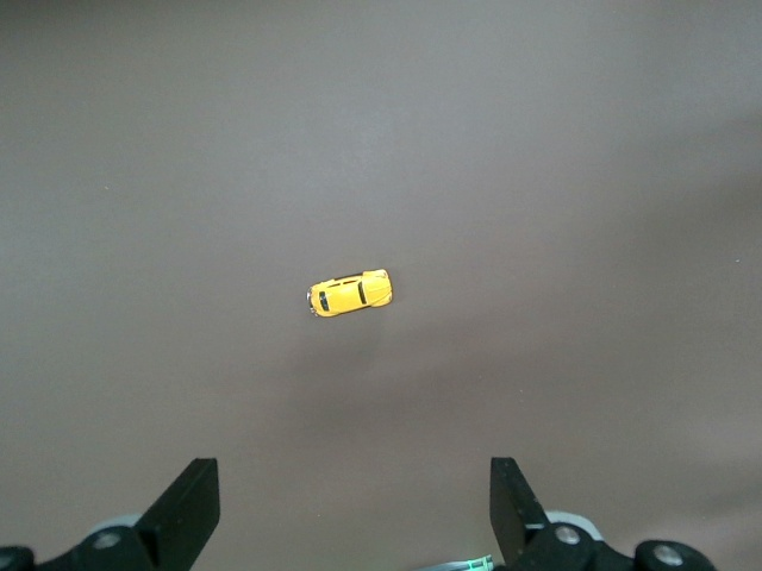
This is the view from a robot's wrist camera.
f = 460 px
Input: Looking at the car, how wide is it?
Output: 4.6 cm
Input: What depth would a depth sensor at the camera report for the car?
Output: 58.9 cm
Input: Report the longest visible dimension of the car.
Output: 10.8 cm
